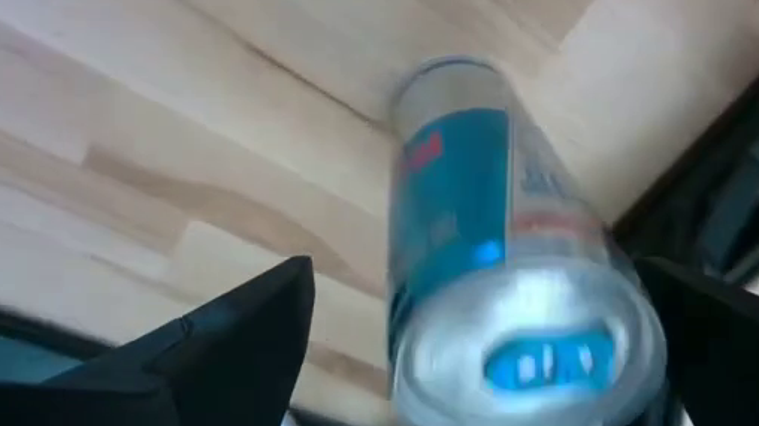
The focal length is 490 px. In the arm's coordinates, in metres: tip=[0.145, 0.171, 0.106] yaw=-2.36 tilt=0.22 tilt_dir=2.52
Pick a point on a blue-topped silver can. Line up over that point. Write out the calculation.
Blue-topped silver can: at (526, 338)
Going straight down, the gripper lands at: (488, 282)
Gap right in the image: about 0.004 m
Gap up in the image: about 0.006 m (as if seen from straight overhead; perspective puts the point's pixel below the landing spot)
Image right, in the arm's axes = (cos(yaw), sin(yaw)) = (cos(-2.36), sin(-2.36)) = (-0.710, -0.704)
Image up, in the arm's axes = (-sin(yaw), cos(yaw)) = (0.704, -0.710)
Move = gap right * image right + gap up * image up = 0.004 * (-0.710, -0.704) + 0.006 * (0.704, -0.710) = (0.001, -0.007) m
Target = tip + move = (0.145, 0.171) + (0.001, -0.007) = (0.146, 0.164) m
Length of the move = sqrt(0.001^2 + (-0.007)^2) = 0.007 m
Lined up before moving (within 0.02 m)? 0.007 < 0.02, so yes
